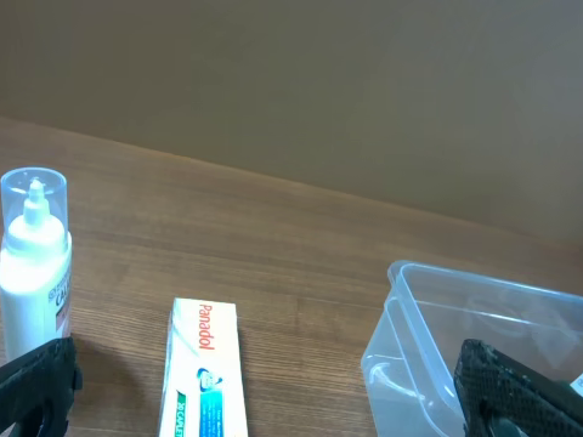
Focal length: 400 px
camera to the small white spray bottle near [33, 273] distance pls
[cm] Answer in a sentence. Measured from the camera, the small white spray bottle near [33, 273] is 19.0 centimetres away.
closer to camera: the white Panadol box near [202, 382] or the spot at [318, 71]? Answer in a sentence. Between the white Panadol box near [202, 382] and the spot at [318, 71], the one closer to the camera is the white Panadol box near [202, 382].
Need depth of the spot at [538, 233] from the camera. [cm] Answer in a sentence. The camera sees the spot at [538, 233] at a depth of 71.0 centimetres.
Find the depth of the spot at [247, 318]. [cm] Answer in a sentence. Seen from the camera, the spot at [247, 318] lies at a depth of 34.6 centimetres.
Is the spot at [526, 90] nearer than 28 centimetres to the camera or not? no
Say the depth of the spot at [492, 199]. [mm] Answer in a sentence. The spot at [492, 199] appears at a camera distance of 668 millimetres.
